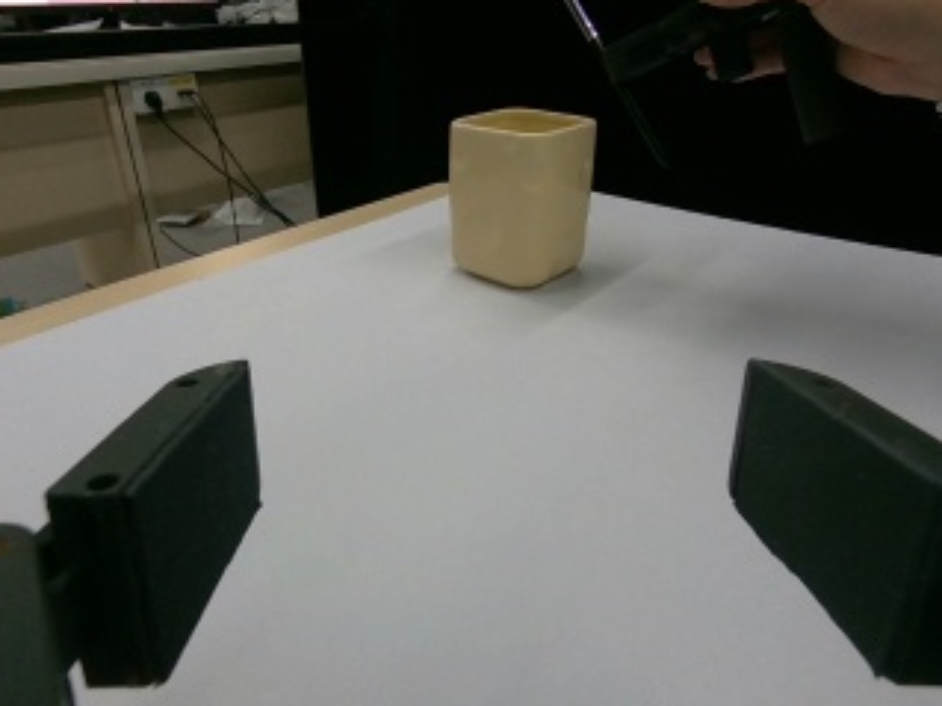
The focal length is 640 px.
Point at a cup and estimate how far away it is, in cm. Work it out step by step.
Position in the image: (521, 199)
Endpoints: (450, 197), (589, 197)
Size in the image = 589 - 450 = 139 px
True size ≈ 9.9 cm
Distance from the camera = focal length · true size / size in the image = 640 · 9.9 / 139 = 45.6 cm
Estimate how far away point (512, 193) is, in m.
0.44
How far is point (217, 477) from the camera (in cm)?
8.4
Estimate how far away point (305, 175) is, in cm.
194.1
